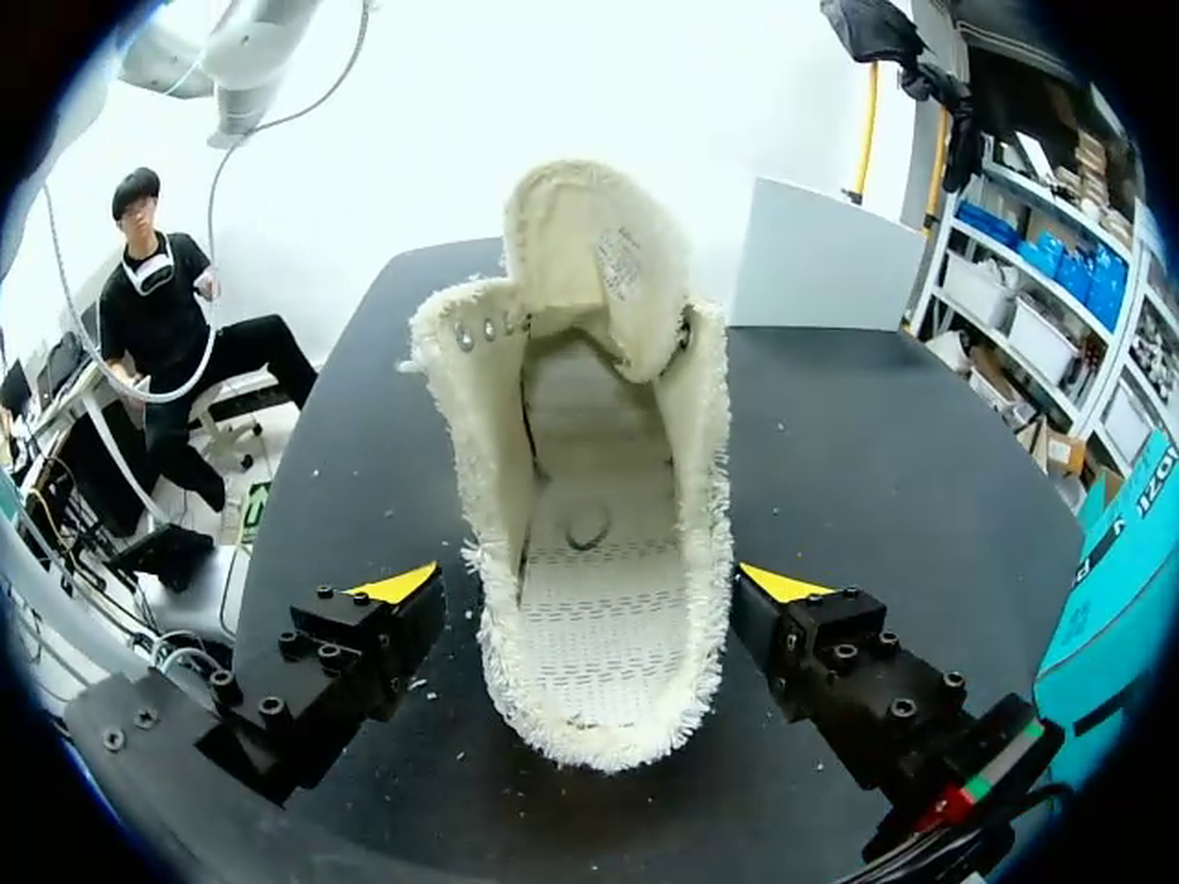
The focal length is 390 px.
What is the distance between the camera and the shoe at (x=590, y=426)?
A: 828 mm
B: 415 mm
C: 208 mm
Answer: C: 208 mm
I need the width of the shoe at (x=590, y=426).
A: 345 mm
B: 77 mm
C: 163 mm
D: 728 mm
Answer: B: 77 mm
